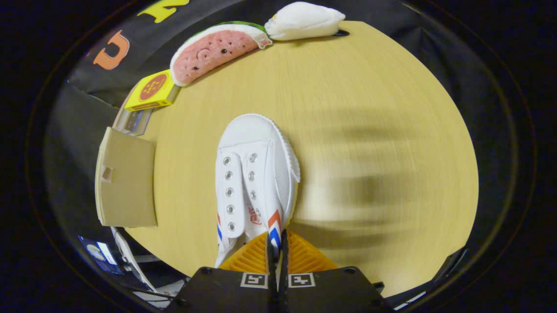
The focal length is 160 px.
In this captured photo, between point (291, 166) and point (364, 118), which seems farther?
point (364, 118)

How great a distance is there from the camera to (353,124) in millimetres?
178

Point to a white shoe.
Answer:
(253, 174)

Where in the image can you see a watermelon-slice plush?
(214,49)

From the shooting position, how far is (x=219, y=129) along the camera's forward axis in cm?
26.5

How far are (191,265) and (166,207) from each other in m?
0.164

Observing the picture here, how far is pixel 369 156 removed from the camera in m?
0.160

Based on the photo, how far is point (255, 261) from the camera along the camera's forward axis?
0.083 meters

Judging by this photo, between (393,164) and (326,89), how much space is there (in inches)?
5.98

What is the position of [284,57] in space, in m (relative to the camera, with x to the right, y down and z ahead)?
(0.010, -0.239, 0.268)

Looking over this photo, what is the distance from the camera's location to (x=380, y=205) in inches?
5.45

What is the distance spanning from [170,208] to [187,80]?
1.266ft

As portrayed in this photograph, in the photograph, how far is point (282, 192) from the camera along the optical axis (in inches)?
5.03

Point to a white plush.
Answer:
(305, 20)

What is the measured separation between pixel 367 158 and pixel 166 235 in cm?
44.8

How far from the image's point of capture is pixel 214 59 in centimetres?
29.5

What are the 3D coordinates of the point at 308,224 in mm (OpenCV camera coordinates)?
(35, 90, 164)

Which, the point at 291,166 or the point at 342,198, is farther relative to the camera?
the point at 342,198

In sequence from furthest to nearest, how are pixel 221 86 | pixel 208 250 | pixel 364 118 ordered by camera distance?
pixel 221 86 → pixel 208 250 → pixel 364 118

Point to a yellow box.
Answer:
(153, 91)

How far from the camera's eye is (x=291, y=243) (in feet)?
0.360
